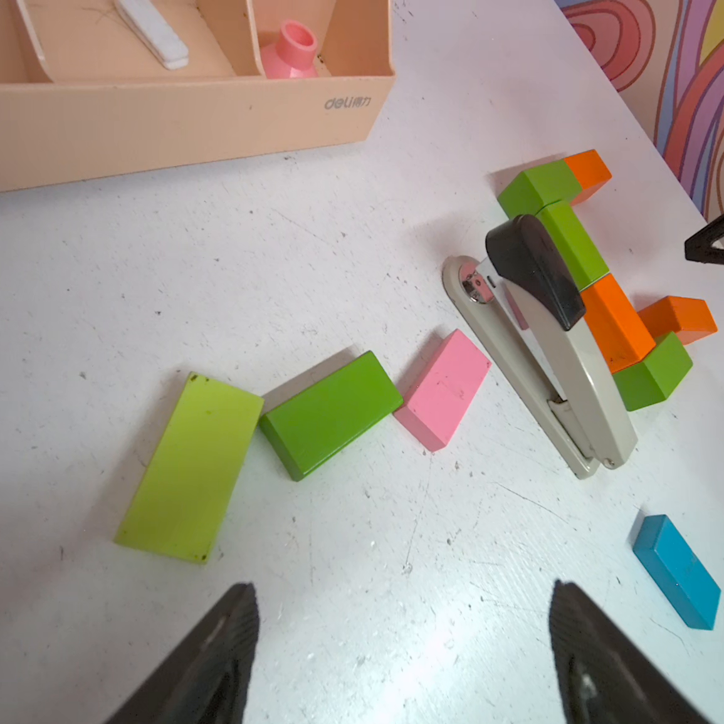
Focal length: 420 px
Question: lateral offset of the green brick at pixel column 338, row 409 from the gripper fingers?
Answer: For the green brick at pixel column 338, row 409: 27 millimeters left.

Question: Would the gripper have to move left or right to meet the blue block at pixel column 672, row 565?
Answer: Right, as far as I can tell.

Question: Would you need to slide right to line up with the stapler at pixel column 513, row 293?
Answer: yes

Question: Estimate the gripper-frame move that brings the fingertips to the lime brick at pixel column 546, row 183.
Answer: The TCP reaches the lime brick at pixel column 546, row 183 after a tool-frame translation of 107 millimeters right, 63 millimeters up and 268 millimeters forward.

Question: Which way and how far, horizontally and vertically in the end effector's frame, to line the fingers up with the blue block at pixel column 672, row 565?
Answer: The in-plane displacement from the gripper axis to the blue block at pixel column 672, row 565 amounts to 161 millimeters right and 121 millimeters down.

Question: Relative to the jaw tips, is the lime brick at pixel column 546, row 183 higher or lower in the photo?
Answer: The lime brick at pixel column 546, row 183 is higher in the photo.

